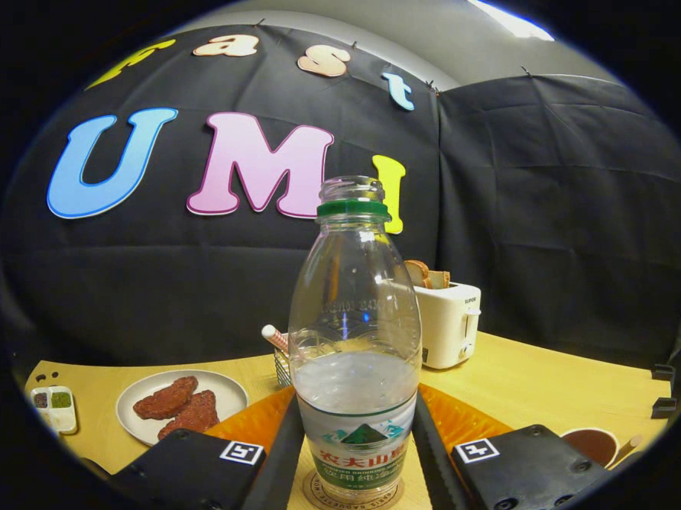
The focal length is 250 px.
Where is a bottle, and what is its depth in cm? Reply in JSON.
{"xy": [355, 359], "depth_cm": 9.1}
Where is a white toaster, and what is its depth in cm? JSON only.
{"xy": [449, 324], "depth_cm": 40.0}
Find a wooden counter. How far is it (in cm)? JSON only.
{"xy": [554, 382], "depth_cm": 32.8}
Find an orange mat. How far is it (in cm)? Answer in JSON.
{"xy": [470, 420], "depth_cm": 8.9}
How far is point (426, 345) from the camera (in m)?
0.425
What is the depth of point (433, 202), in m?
0.928
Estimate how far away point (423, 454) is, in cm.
8.0
